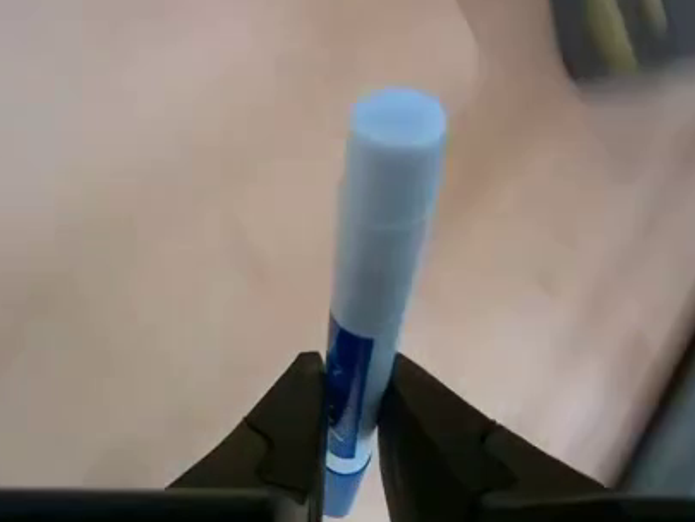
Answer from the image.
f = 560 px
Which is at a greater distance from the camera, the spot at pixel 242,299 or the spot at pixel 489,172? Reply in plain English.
Farther: the spot at pixel 489,172
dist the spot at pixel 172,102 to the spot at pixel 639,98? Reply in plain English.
~32.4 cm
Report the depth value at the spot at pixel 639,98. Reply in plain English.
The spot at pixel 639,98 sits about 38.9 cm away.
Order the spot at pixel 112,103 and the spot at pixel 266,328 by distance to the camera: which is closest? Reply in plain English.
Pretty sure it's the spot at pixel 112,103.
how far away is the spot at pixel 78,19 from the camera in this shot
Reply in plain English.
Roughly 16.8 cm.
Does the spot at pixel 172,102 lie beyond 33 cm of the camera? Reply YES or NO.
NO
